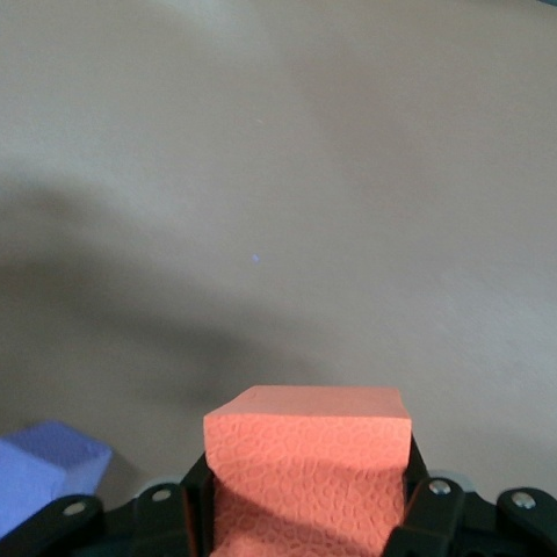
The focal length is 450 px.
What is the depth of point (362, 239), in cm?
38.4
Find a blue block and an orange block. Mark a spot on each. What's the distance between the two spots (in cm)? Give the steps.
Blue block: pixel (36, 464), depth: about 31.7 cm
Orange block: pixel (308, 461), depth: about 12.7 cm
Offset across the image: about 22.4 cm
Depth offset = 31.7 - 12.7 = 19.0 cm
Straight-line distance = sqrt(offset across the image^2 + depth offset^2) = sqrt(22.4^2 + 19.0^2) = 29.4 cm
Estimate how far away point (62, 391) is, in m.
0.38
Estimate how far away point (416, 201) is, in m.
0.39
